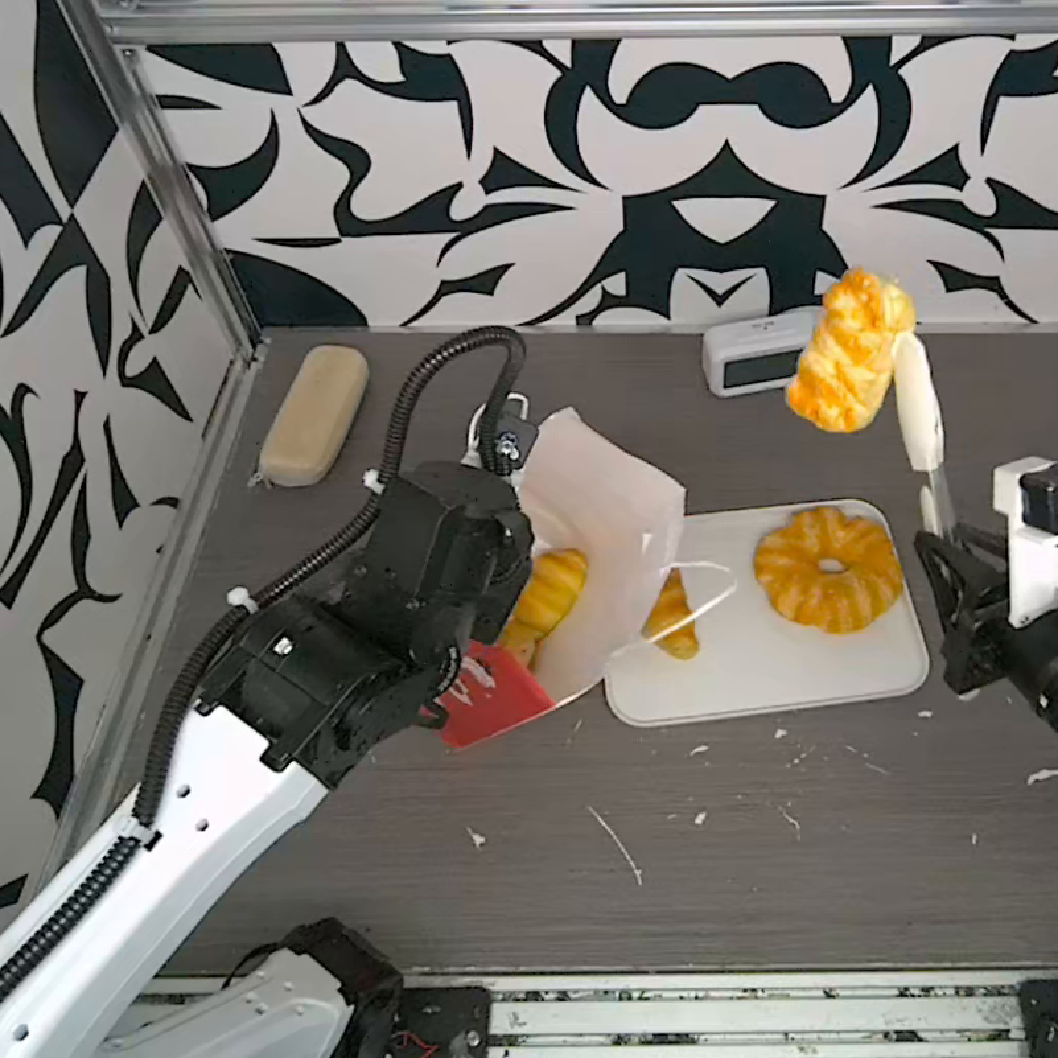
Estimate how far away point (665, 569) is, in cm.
75.9
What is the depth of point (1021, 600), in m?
0.566
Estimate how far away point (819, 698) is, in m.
0.920
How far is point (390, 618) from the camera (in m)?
0.514
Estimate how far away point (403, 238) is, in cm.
115.8
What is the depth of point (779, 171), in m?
1.109
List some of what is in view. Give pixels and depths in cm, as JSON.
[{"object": "beige glasses case", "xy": [322, 394], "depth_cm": 111.8}]
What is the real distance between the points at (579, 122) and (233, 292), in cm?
48.2
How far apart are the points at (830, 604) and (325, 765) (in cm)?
57.3
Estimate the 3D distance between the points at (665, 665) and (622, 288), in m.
0.491
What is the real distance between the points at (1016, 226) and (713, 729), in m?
0.670
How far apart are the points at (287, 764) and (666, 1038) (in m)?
0.472
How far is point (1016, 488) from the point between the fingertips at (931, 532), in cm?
12.1
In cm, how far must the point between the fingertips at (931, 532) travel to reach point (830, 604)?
30.3
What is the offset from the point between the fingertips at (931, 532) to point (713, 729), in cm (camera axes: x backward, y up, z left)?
-23.3, -20.1, 13.8
